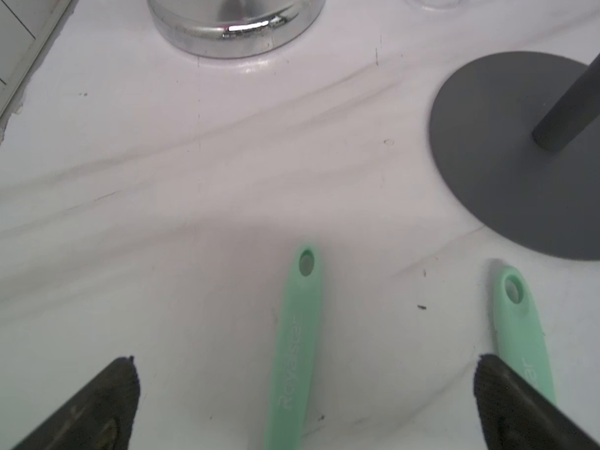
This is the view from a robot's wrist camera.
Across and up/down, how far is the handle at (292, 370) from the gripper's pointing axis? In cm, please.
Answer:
left 0.4, down 5.3
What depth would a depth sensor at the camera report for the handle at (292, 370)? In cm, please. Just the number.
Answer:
15.2
